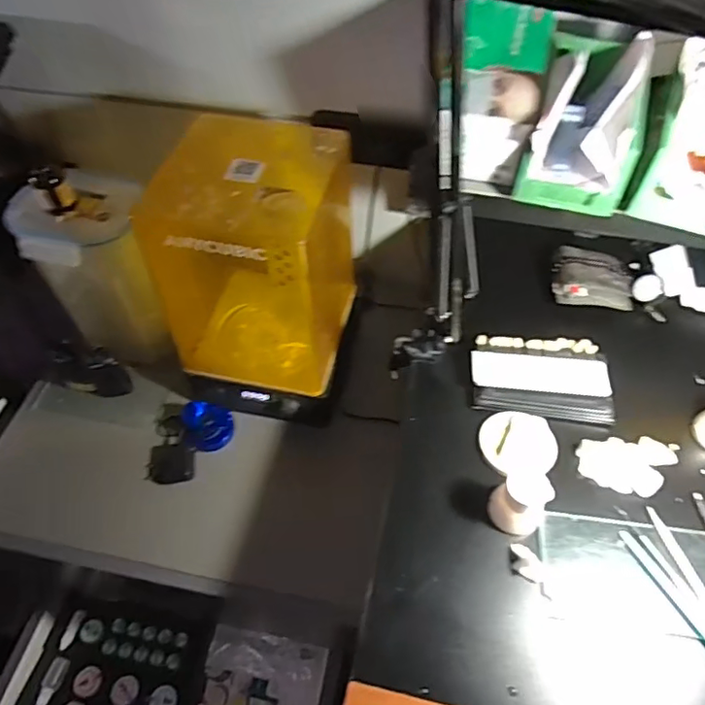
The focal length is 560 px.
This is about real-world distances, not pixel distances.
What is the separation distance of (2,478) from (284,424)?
42.6 cm

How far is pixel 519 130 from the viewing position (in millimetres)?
541

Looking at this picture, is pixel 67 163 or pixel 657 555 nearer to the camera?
pixel 657 555

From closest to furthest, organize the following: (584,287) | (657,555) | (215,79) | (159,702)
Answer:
(657,555) < (584,287) < (215,79) < (159,702)

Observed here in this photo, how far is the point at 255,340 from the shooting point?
0.84 m

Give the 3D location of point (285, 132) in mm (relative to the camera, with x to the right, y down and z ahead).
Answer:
(-82, -269, 680)

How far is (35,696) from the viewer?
89.7 centimetres

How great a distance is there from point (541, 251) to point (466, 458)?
0.34 metres

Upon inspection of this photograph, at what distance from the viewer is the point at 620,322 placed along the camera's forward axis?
751mm

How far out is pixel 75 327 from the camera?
2.760ft

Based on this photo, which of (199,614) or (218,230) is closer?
(218,230)

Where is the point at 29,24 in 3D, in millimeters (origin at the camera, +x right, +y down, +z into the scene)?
(-423, -429, 730)

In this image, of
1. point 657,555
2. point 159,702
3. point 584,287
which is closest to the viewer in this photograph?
point 657,555

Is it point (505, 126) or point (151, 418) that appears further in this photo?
point (151, 418)

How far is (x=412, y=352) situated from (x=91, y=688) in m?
0.78

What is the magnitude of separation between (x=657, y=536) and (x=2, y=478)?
87.1cm

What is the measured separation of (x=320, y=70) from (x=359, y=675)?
0.74 meters

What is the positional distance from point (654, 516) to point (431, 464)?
23.0 centimetres

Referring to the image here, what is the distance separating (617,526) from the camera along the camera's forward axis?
1.849 ft

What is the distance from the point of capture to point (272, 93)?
787mm

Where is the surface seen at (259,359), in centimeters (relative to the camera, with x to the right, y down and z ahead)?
(-13.7, 1.1, 82.2)

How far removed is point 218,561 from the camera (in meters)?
0.76

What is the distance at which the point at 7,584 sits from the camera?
1.02 m
